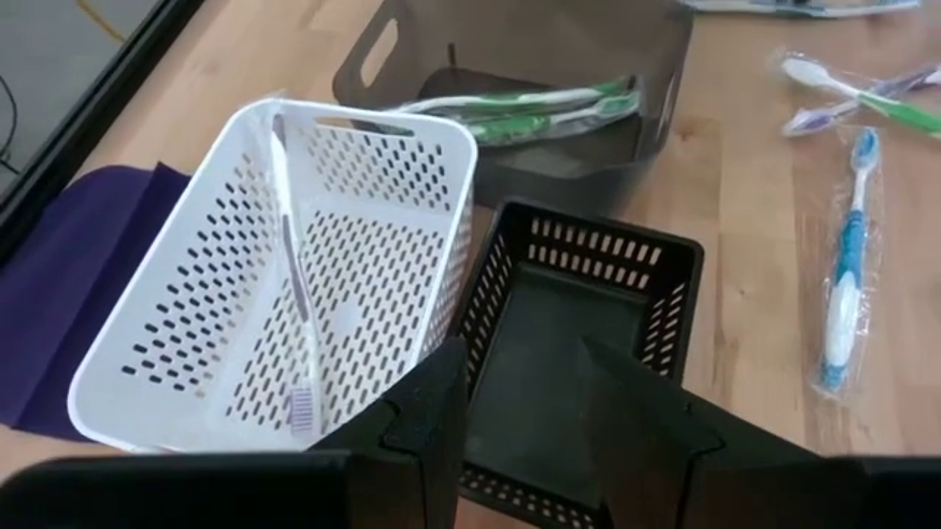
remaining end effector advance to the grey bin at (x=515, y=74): 312 millimeters
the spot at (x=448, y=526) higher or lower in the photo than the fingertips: lower
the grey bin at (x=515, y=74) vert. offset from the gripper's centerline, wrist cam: up by 72 millimeters
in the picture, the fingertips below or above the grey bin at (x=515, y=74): below
